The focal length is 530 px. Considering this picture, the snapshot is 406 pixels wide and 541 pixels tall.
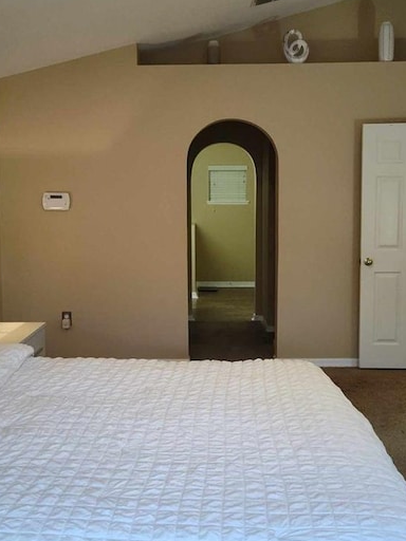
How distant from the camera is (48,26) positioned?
3.44 metres

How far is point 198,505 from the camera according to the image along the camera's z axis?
4.63 feet

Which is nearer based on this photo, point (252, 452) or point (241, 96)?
point (252, 452)

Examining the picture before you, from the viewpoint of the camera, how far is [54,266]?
438cm

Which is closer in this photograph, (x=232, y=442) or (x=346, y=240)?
(x=232, y=442)

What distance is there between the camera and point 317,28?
4.56m

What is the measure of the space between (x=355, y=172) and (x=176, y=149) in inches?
58.9

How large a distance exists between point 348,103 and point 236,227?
15.2 feet

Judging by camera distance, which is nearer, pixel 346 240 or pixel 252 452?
pixel 252 452

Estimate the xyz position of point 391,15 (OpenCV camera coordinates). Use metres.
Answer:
(1.64, -2.22, 4.59)

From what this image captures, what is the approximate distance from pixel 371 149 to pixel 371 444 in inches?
119

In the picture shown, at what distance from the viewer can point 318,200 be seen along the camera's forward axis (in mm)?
4421

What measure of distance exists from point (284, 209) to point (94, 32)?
2.01 metres

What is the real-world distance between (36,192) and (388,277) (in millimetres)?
2964

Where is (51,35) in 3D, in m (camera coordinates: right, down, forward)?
(-1.05, -1.63, 3.59)

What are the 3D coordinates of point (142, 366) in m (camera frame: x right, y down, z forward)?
(-0.30, 0.47, 2.62)

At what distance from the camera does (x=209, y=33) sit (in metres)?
4.42

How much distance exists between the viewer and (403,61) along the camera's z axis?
441 cm

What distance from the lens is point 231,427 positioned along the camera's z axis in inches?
74.5

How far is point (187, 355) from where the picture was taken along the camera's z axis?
178 inches

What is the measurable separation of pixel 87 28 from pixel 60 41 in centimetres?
25
